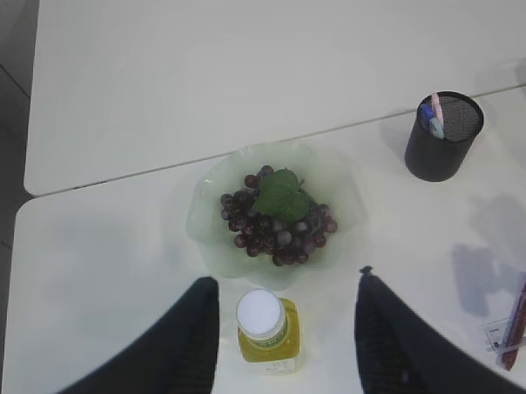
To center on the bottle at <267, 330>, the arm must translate left.
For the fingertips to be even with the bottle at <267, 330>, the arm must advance 7 inches.
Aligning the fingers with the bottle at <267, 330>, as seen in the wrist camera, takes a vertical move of 6 inches down.
